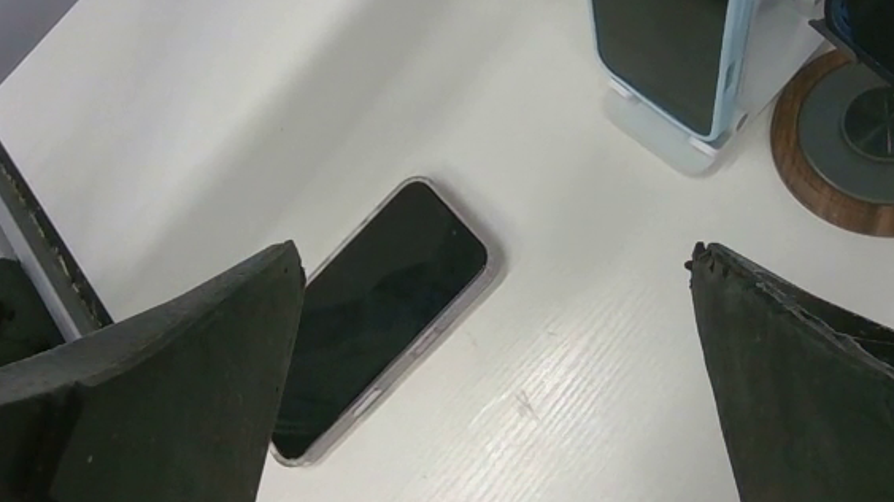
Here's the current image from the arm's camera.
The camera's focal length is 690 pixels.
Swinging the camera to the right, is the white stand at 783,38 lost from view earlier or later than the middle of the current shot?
later
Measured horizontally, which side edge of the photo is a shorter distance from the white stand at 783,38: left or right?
right
